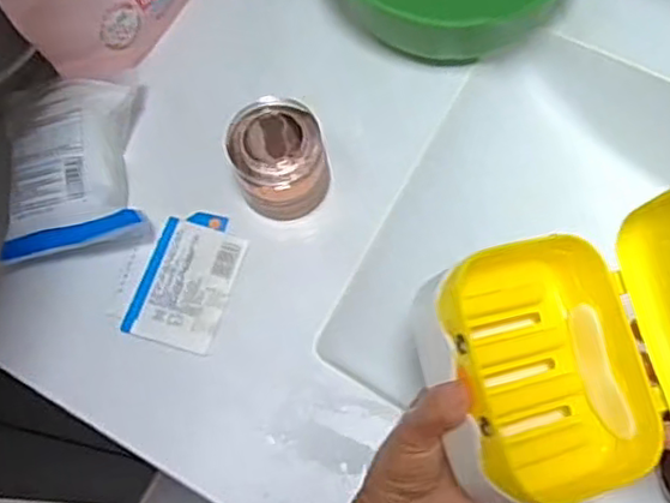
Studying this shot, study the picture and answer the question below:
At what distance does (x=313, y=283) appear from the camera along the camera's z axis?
0.519 metres

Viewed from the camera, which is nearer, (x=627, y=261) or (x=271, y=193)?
(x=627, y=261)

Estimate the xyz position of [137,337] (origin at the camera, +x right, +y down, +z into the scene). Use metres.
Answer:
(-0.131, 0.057, 0.503)

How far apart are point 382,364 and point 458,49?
9.56 inches

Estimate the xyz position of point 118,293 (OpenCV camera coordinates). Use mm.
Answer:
(-147, 28, 513)

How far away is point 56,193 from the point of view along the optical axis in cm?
48.9

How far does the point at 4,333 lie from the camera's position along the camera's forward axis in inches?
19.91

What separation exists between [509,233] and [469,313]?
17.9 centimetres

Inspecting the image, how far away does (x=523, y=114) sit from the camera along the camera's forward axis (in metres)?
0.579

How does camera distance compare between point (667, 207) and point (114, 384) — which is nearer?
point (667, 207)

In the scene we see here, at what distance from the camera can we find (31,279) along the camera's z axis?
1.678ft

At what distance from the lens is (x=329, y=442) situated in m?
0.478

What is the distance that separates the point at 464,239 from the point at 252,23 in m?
0.236

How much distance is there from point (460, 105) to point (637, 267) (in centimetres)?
21.9

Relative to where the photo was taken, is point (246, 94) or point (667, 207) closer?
point (667, 207)

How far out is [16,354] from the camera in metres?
0.503

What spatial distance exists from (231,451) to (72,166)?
0.700 feet

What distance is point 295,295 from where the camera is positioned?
20.29 inches

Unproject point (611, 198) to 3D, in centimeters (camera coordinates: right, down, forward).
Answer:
(23.3, -4.4, 61.1)

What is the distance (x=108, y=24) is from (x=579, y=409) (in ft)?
1.343

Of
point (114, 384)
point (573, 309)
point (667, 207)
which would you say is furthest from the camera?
point (114, 384)

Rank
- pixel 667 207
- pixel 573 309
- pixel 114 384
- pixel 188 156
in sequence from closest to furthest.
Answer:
pixel 667 207, pixel 573 309, pixel 114 384, pixel 188 156

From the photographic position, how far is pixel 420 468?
1.302ft
